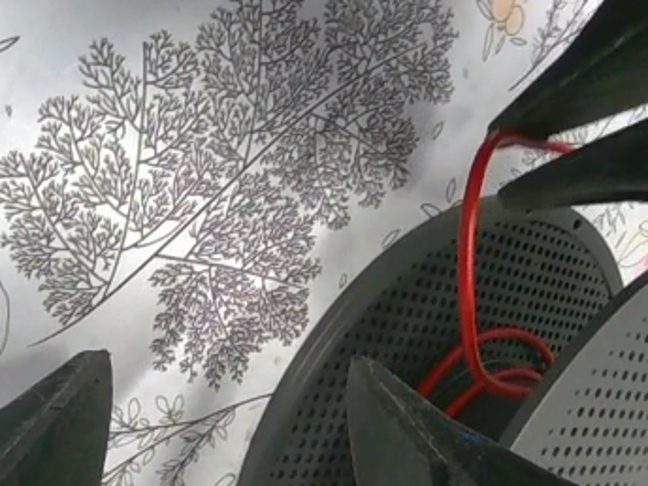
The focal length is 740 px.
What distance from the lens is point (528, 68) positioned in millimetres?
234

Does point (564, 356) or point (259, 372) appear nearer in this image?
point (564, 356)

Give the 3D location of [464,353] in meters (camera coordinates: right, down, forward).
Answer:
(0.043, 0.034, 0.234)

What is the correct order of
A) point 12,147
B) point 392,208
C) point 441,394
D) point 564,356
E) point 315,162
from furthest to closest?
point 441,394 > point 392,208 > point 315,162 > point 564,356 > point 12,147

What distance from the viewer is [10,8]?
0.432 feet

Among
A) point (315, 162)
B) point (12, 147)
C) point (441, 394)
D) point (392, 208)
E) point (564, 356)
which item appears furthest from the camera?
point (441, 394)

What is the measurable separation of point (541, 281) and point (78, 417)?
0.185 metres

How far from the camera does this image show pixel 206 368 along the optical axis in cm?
17.9

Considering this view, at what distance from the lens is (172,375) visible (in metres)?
0.173

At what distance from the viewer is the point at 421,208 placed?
0.217 m

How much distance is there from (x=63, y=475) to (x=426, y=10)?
0.493 feet

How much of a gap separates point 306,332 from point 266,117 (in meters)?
0.059

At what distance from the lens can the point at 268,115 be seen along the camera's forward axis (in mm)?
175

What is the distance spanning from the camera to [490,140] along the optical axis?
0.191m

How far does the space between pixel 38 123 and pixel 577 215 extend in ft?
0.620

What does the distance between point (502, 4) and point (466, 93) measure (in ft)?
0.089

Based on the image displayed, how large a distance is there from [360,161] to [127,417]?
0.088 meters

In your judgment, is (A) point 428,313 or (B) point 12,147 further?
(A) point 428,313

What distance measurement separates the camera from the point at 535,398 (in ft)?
0.507

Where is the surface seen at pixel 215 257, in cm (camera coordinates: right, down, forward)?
(-2.6, 0.3, 17.4)

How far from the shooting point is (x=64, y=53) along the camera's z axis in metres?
0.140

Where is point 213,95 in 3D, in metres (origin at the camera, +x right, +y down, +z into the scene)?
(-0.025, -0.033, 0.164)

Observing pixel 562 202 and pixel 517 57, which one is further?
pixel 517 57
